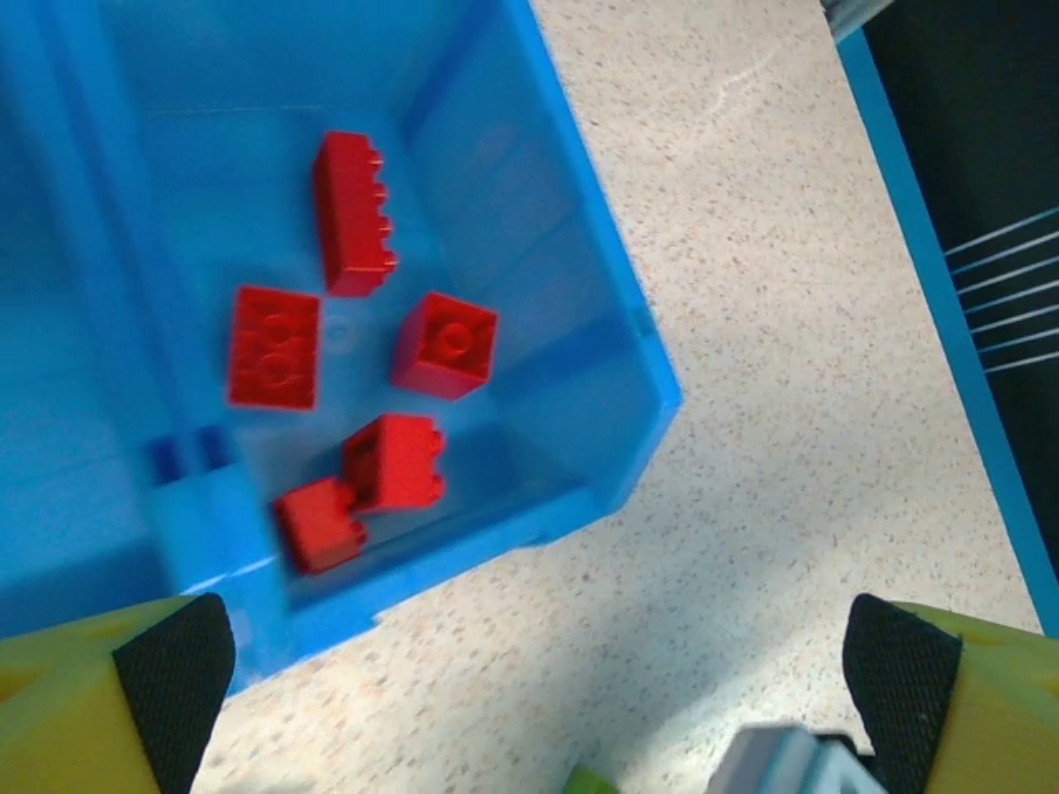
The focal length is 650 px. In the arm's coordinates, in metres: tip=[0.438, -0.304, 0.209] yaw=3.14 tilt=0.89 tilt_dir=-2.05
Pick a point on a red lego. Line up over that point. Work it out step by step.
Red lego: pixel (442, 354)
Where the gripper would land: (326, 605)
Error right in the picture ≈ 0.041 m
Error up in the picture ≈ 0.099 m
Picture right, in the arm's axes = (cos(yaw), sin(yaw)) = (cos(3.14), sin(3.14)) = (-1.000, 0.002)
Picture up, in the arm's axes = (-sin(yaw), cos(yaw)) = (-0.002, -1.000)
Move = error right × picture right + error up × picture up = 0.041 × (-1.000, 0.002) + 0.099 × (-0.002, -1.000) = (-0.041, -0.099) m
Goal = tip + move = (0.438, -0.304) + (-0.041, -0.099) = (0.397, -0.403) m
Length of the move = √((-0.041)² + (-0.099)²) = 0.107 m
Lined up before moving (within 0.02 m)? 0.107 ≥ 0.02, so no
